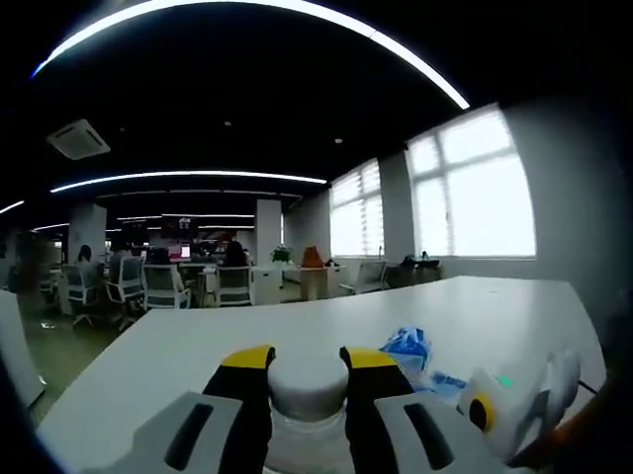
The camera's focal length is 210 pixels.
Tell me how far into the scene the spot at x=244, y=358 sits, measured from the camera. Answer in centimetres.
8.9
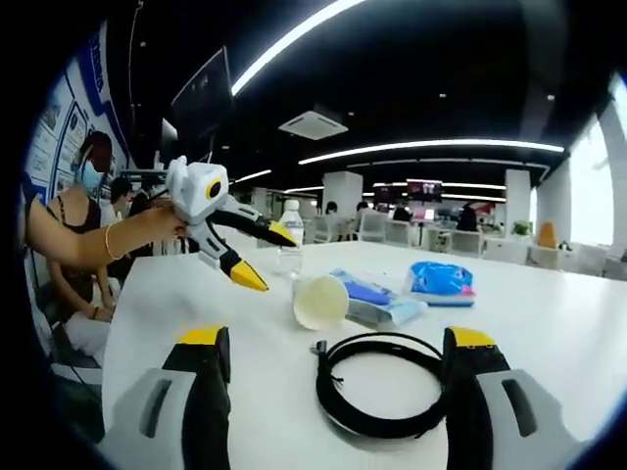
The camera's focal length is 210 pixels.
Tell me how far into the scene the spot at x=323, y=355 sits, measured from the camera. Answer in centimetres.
18.5
